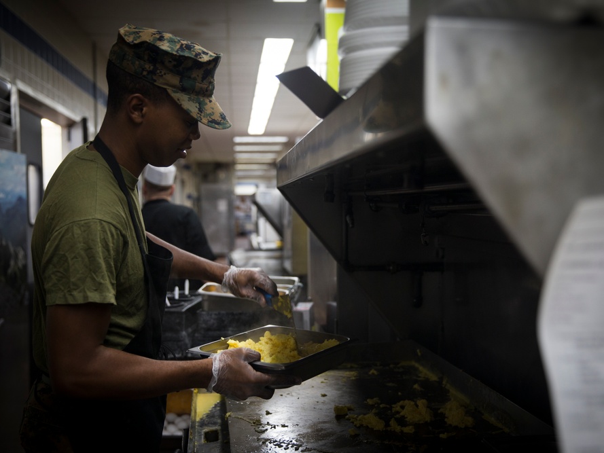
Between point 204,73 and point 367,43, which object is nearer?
point 367,43

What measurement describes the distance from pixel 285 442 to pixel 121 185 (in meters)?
0.92

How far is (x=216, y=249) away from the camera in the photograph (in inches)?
523

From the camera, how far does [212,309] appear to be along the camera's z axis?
2841mm

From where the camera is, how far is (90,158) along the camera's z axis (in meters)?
1.37

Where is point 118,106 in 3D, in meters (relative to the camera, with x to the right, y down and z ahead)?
(-0.55, -0.36, 1.44)

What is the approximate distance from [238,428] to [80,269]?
2.58 ft

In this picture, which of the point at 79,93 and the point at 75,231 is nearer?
the point at 75,231

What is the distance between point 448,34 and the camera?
464 millimetres

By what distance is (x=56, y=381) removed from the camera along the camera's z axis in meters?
1.16

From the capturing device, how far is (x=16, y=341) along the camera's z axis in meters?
3.25

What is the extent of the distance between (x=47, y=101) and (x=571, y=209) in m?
4.25

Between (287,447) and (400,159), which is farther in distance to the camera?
(287,447)

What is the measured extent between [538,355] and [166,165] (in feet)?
4.19

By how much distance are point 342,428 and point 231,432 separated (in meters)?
0.36

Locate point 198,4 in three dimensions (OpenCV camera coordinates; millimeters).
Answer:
(-890, -1913, 4172)

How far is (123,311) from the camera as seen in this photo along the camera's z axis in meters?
1.39

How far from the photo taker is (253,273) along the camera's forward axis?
2.06 meters

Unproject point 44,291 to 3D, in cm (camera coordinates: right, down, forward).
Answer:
(-76, 19, 142)

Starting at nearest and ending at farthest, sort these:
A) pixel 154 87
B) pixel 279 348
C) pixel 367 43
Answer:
pixel 367 43 → pixel 154 87 → pixel 279 348

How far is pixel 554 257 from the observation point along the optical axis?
18.7 inches

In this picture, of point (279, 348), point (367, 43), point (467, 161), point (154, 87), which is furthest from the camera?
point (279, 348)

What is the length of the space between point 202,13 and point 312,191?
306cm
